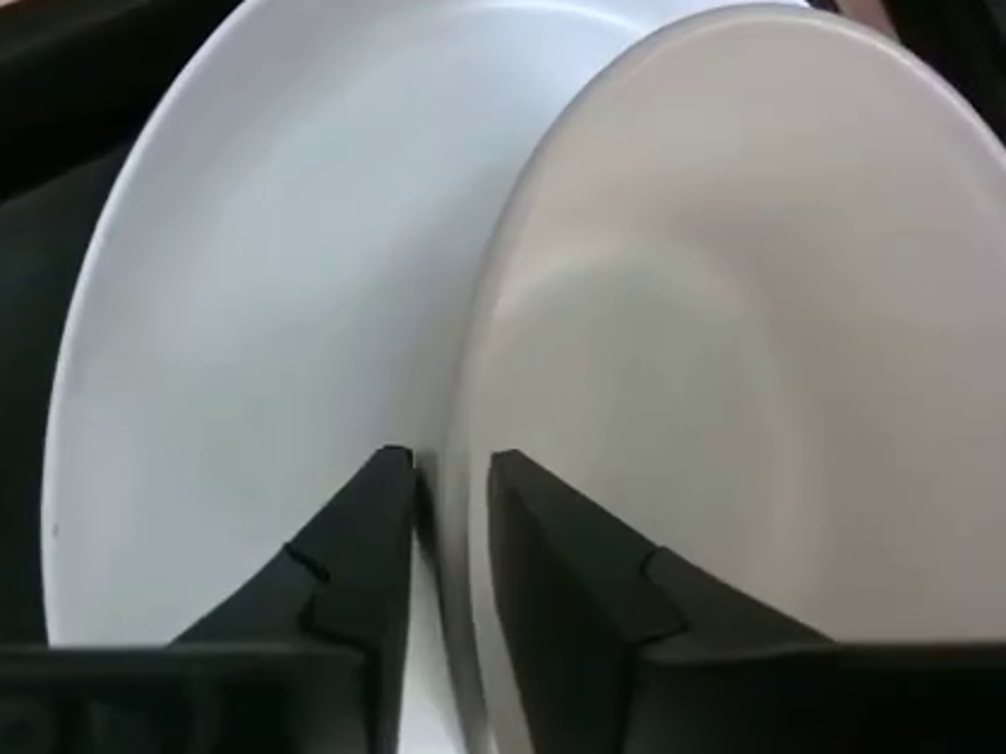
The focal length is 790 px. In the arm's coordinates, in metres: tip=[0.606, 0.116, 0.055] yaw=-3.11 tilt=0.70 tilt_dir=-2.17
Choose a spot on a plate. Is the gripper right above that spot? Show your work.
Plate: at (783, 354)
Where the gripper would land: (326, 500)
Gap right in the picture ≈ 0.106 m
Gap up in the picture ≈ 0.035 m
Picture right, in the arm's axes = (cos(yaw), sin(yaw)) = (cos(-3.11), sin(-3.11)) = (-1.000, -0.032)
Picture up, in the arm's axes = (-sin(yaw), cos(yaw)) = (0.032, -1.000)
Move = gap right × picture right + gap up × picture up = 0.106 × (-1.000, -0.032) + 0.035 × (0.032, -1.000) = (-0.105, -0.038) m
Target = tip + move = (0.606, 0.116) + (-0.105, -0.038) = (0.501, 0.078) m
Distance to move = √((-0.105)² + (-0.038)²) = 0.112 m
Lined up (within 0.02 m)? 0.112 ≥ 0.02, so no
